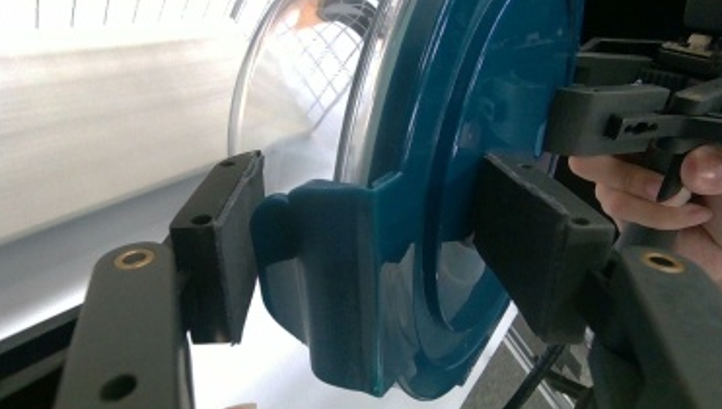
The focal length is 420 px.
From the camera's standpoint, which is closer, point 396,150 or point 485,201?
point 396,150

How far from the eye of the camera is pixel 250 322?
1.023 feet

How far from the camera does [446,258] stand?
0.367 feet

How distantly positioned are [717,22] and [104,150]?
36.1 centimetres

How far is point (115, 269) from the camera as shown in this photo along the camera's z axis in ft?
0.227

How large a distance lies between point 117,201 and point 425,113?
271mm

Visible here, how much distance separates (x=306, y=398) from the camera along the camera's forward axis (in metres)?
0.309

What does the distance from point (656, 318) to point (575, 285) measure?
0.89 inches

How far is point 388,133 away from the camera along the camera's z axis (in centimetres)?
8.7

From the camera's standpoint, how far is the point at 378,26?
0.088 metres

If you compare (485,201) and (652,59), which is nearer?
(485,201)

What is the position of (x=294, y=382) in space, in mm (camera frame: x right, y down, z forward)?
(-49, 130, 309)

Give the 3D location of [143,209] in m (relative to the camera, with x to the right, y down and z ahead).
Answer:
(-0.160, 0.004, 0.304)

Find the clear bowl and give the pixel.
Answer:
[322, 69]

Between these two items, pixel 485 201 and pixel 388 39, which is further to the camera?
pixel 485 201

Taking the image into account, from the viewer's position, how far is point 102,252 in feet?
0.901

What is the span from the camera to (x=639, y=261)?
73mm

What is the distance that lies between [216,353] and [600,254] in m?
0.268
